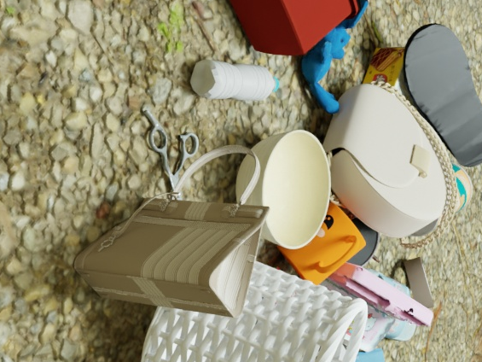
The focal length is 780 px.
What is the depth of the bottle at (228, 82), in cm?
94.5
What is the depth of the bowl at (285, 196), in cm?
100.3
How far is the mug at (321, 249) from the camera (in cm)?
105.8
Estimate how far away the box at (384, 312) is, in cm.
116.6
